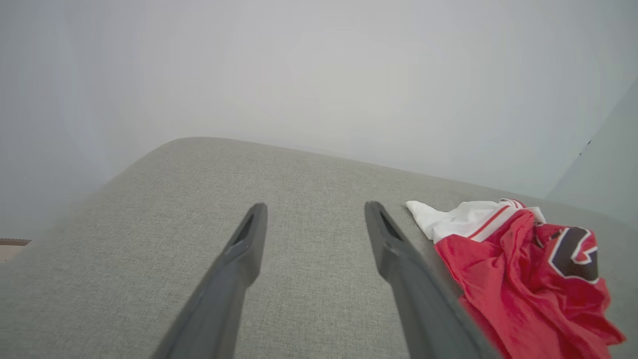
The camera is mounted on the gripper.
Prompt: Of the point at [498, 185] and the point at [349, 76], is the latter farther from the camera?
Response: no

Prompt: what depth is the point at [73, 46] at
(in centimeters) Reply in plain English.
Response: About 52.5 cm from the camera.

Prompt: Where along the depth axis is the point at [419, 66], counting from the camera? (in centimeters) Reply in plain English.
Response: Depth: 54.7 cm.

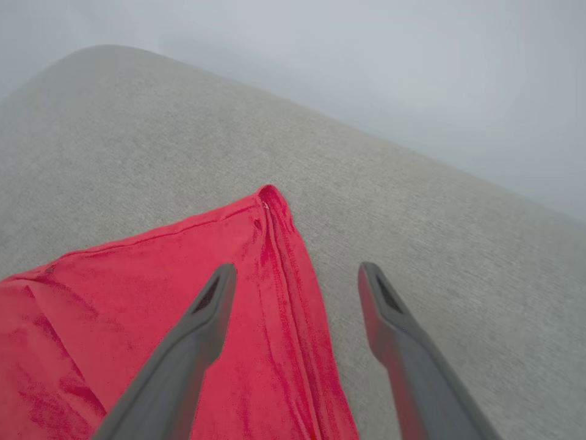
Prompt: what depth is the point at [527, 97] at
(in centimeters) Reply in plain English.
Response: About 33.0 cm from the camera.

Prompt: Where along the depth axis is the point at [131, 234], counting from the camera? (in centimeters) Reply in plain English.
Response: Depth: 27.0 cm.

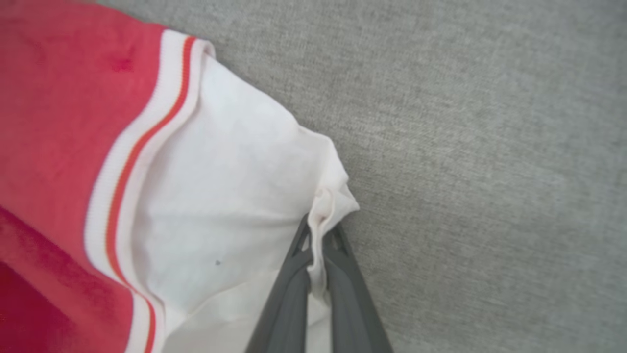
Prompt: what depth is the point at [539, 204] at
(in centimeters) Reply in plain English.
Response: About 9.1 cm from the camera.

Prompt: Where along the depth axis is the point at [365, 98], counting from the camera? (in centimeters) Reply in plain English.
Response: Depth: 9.3 cm.

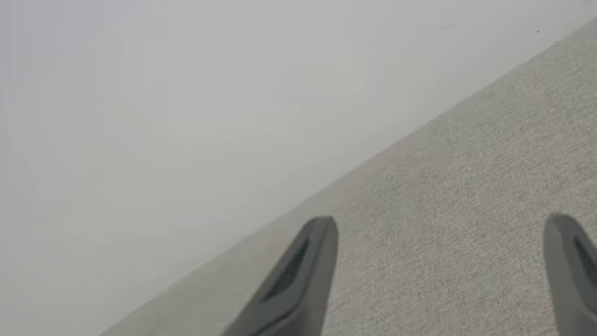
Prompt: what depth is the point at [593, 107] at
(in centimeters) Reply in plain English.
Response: About 27.7 cm from the camera.

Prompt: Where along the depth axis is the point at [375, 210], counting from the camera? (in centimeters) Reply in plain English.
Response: Depth: 37.5 cm.

